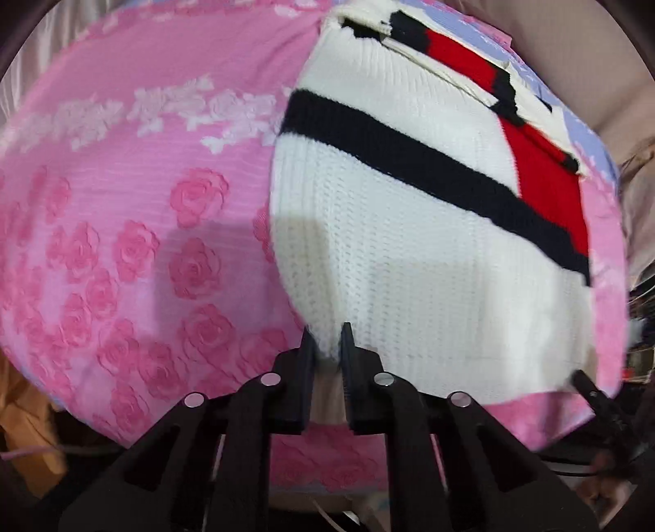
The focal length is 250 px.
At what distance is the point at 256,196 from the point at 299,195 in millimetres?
27

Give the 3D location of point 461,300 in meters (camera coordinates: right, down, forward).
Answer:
(0.088, 0.022, 0.149)

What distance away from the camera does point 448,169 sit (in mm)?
169

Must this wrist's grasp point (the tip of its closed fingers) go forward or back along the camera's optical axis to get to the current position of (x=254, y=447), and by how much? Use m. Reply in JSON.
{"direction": "back", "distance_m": 0.082}

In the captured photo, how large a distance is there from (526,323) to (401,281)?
13.0 centimetres

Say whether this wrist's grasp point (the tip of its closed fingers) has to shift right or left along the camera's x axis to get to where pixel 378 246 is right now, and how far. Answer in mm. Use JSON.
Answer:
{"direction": "right", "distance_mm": 30}

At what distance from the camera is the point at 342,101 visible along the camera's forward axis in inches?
6.38

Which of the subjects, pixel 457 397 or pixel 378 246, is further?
pixel 378 246

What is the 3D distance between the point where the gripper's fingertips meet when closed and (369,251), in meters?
0.051

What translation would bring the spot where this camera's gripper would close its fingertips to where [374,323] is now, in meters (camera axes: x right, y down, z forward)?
(0.026, -0.005, 0.002)

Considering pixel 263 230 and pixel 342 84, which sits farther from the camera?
pixel 342 84

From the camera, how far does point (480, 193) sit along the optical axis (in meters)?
0.172

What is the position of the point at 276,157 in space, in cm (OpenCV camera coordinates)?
(-3.1, -6.8, 14.3)

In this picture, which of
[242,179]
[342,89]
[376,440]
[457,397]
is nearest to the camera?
[457,397]

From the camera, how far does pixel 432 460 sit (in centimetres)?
4.3

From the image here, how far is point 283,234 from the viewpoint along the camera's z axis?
0.132 meters

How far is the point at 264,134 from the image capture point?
0.151 meters

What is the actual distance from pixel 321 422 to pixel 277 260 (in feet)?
0.292

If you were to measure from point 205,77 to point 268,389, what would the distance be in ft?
0.759

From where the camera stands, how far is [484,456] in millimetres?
41

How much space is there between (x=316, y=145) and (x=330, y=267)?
80 mm

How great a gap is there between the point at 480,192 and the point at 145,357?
0.260m

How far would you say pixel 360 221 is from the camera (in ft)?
0.470

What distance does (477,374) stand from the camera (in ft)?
0.466

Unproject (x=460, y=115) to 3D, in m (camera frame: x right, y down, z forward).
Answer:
(0.132, -0.151, 0.191)

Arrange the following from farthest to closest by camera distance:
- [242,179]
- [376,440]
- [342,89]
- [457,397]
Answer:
[342,89] → [242,179] → [376,440] → [457,397]

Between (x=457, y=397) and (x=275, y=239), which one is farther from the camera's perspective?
(x=275, y=239)
